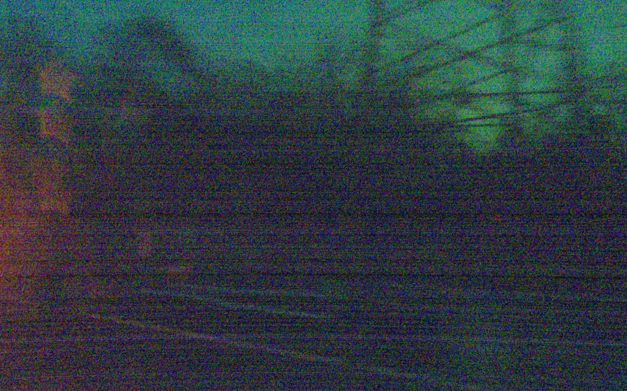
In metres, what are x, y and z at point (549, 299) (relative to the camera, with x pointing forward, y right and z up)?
(8.63, 4.08, -1.76)

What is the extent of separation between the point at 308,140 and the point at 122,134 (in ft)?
30.8

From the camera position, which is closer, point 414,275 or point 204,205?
point 414,275

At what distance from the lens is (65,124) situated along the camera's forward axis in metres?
27.7

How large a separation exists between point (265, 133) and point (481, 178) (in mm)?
13562

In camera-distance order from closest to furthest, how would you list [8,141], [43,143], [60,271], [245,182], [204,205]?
1. [60,271]
2. [204,205]
3. [245,182]
4. [43,143]
5. [8,141]

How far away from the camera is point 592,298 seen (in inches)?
328

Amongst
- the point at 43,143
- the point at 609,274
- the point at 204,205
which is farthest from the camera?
the point at 43,143

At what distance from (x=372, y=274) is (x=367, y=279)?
0.52 meters

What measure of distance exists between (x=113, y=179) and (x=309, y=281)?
14.9m

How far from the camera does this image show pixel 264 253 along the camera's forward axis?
15543 mm

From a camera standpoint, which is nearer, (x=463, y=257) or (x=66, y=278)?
(x=66, y=278)

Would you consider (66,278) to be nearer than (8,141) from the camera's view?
Yes

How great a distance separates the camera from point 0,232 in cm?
2743

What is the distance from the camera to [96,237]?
2065 centimetres

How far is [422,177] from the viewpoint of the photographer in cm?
2965

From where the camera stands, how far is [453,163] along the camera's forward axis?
27.7 m

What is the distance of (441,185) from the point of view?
2603 centimetres

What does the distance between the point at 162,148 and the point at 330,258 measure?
1326cm

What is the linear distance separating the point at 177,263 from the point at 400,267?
21.8 feet

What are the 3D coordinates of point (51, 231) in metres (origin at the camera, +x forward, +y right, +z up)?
(22.05, -12.57, -1.67)

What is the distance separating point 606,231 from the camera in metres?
12.0

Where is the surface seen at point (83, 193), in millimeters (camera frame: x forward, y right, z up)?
(22994, -11384, 117)
